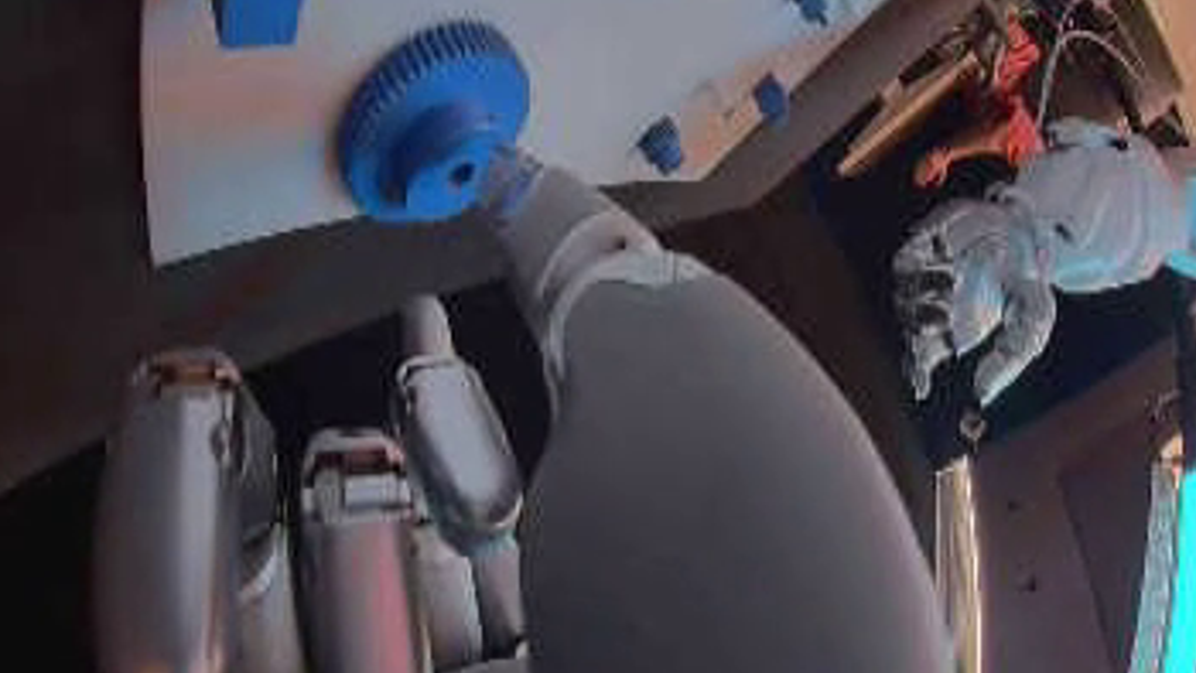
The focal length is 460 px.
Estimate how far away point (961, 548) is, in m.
1.676
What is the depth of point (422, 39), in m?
0.102
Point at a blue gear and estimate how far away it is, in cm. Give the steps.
Position in the image: (432, 117)
Opposite edges: (367, 213), (497, 29)
Size in pixels = sqrt((497 - 367)**2 + (213 - 29)**2) = 225 px
Real size ~ 5.6 cm
Depth = focal length * real size / size in pixels = 460 * 5.6 / 225 = 11.4 cm
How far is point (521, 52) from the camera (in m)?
0.131
